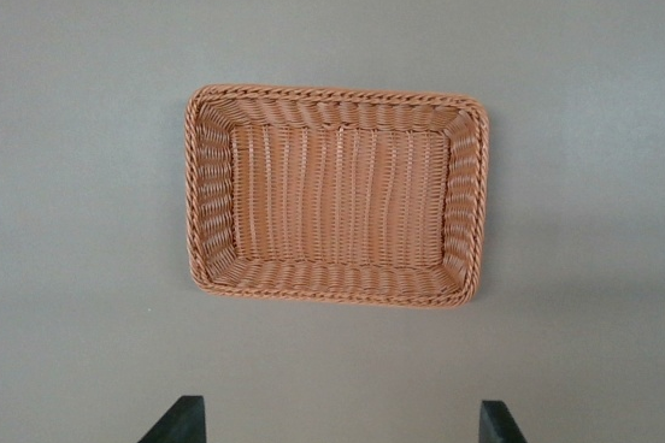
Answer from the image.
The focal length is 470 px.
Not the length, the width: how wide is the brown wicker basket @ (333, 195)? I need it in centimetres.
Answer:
Somewhere near 24.4 cm.
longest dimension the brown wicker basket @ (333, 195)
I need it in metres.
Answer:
Around 0.345 m long.
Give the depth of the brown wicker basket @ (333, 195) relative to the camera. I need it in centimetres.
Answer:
I'd estimate 59.9 cm.
